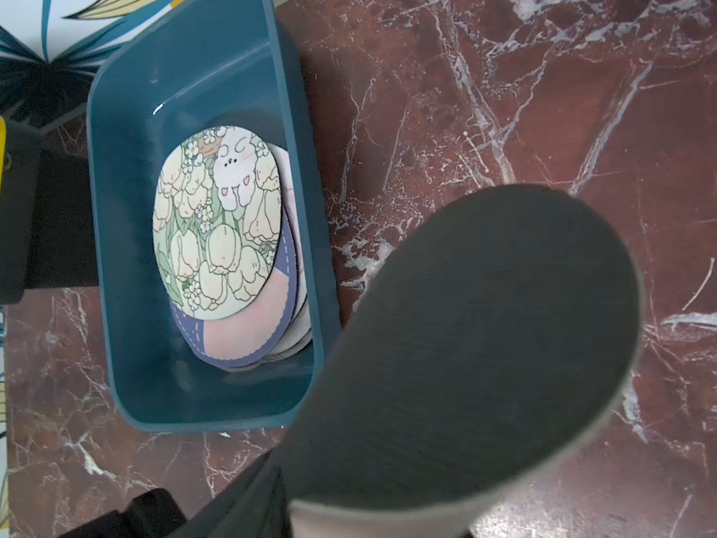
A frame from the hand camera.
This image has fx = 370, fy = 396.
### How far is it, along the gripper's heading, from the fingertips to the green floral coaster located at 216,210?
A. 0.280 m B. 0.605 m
A.

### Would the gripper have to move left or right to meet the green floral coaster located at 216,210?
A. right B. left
B.

